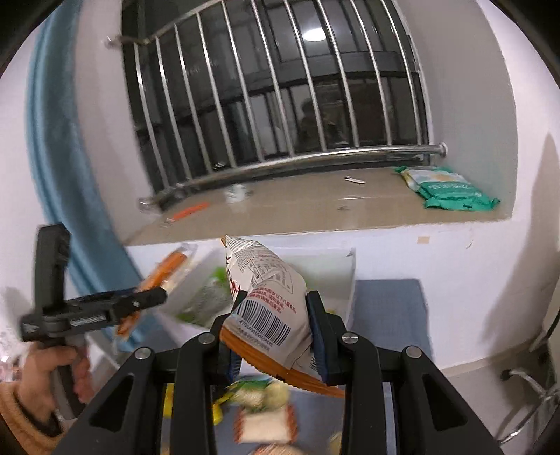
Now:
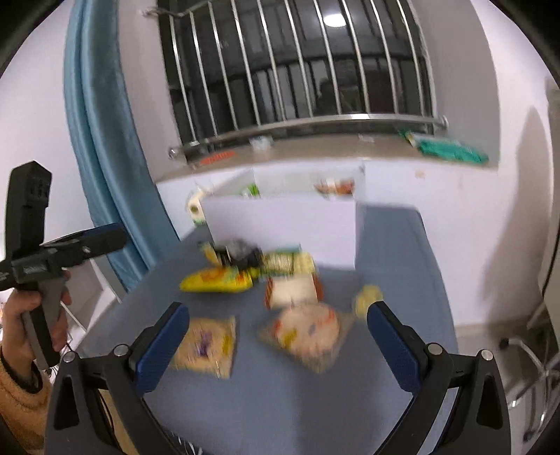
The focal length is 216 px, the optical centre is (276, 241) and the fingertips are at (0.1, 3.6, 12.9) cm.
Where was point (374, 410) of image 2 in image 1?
out of view
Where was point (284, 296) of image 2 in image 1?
[253, 433]
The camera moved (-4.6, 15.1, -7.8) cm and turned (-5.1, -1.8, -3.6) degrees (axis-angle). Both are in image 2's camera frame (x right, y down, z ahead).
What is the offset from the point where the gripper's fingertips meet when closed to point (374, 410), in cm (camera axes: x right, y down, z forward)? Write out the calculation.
Same point in image 1: out of view, so can't triangulate
Depth by eye ≈ 14.9 cm
Right of the camera ≈ 9.8 cm
Down from the camera ≈ 16.9 cm
Offset = (right, down, depth) − fingertips = (9.8, 16.9, 14.9) − (0.1, 3.6, 12.9) = (9.7, 13.3, 2.0) cm
If I closed now, would that point be between the fingertips? no
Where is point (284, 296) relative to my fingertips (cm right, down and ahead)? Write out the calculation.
Same point in image 1: (253, 433)
Lens distortion: too large to triangulate
Depth by eye ≈ 29.2 cm
Right of the camera ≈ 1.0 cm
Down from the camera ≈ 7.6 cm
Offset = (right, down, depth) − fingertips = (1.0, 7.6, 29.2) − (0.1, 3.6, 12.9) = (0.9, 4.0, 16.3) cm
If I closed now, would that point be between the fingertips? no
